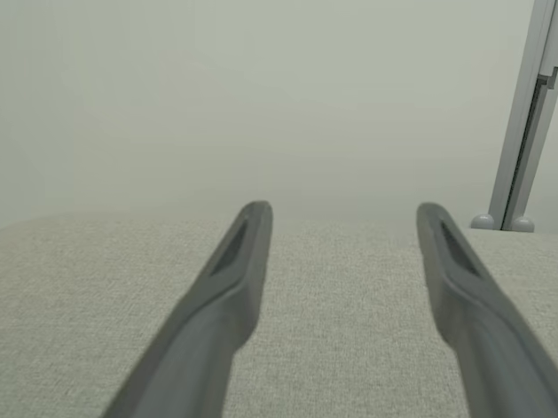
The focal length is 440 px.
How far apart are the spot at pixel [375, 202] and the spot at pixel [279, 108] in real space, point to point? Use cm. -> 23.3 centimetres
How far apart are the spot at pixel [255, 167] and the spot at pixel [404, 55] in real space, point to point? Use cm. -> 31.4 centimetres
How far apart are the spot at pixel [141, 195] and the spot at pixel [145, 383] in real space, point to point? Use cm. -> 81.2 centimetres
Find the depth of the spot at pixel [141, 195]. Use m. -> 0.846 metres
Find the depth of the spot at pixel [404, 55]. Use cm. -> 63.3 centimetres
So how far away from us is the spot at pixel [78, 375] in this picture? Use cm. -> 29.4 centimetres
